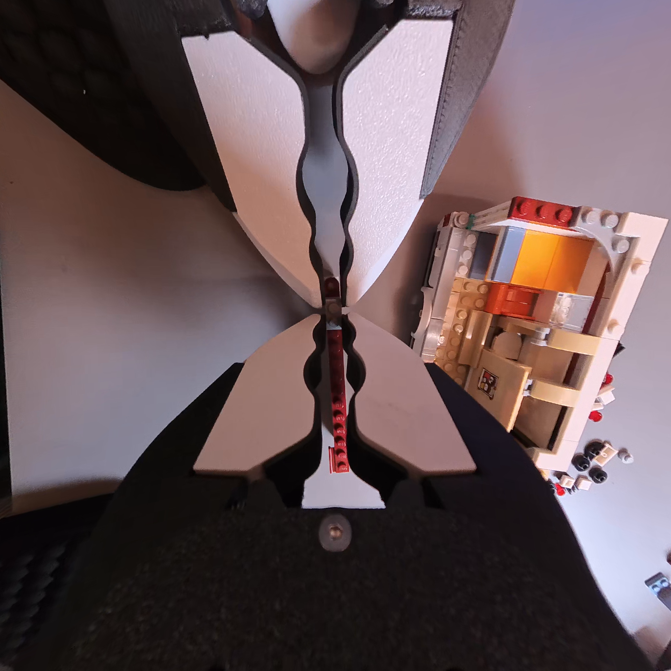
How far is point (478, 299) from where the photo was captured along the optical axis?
159 millimetres

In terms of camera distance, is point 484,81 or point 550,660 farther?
point 484,81

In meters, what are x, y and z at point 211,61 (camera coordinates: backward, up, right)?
(-0.069, 0.067, -0.030)

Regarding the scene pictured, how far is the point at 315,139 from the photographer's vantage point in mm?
157

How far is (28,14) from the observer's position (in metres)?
0.125

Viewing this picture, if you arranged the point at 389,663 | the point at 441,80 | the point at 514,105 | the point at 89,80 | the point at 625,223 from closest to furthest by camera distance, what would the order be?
the point at 389,663, the point at 441,80, the point at 625,223, the point at 89,80, the point at 514,105

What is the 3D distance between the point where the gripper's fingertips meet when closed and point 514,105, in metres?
0.156

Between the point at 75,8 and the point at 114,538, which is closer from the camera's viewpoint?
the point at 114,538

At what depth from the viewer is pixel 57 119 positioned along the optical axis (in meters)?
0.138

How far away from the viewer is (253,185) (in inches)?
3.48

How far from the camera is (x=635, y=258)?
110 millimetres

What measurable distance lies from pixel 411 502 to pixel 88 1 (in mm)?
230

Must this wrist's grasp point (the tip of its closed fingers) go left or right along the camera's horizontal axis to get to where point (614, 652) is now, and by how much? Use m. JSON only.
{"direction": "right", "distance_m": 0.040}

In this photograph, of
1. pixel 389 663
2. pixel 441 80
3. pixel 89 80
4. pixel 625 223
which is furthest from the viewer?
pixel 89 80

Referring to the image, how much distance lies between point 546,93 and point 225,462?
23.4 cm

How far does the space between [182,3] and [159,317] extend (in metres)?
0.151

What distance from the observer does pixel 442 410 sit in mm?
78

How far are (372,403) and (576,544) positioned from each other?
0.159 ft

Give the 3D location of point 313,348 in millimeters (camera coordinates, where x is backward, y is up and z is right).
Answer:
(-102, -5, -8)

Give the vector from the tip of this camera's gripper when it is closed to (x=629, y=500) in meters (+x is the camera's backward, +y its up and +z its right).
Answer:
(-0.077, -0.138, 0.231)

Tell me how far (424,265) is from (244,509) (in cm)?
15.9

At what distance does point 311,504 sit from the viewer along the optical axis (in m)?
0.212

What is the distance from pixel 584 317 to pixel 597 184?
0.317 ft

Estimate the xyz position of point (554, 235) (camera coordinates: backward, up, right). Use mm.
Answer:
(-126, 45, 98)

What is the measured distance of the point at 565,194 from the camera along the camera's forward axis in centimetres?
16.8

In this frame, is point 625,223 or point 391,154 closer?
point 391,154

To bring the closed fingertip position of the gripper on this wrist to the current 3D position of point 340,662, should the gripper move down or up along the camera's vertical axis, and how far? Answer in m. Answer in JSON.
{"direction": "down", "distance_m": 0.051}
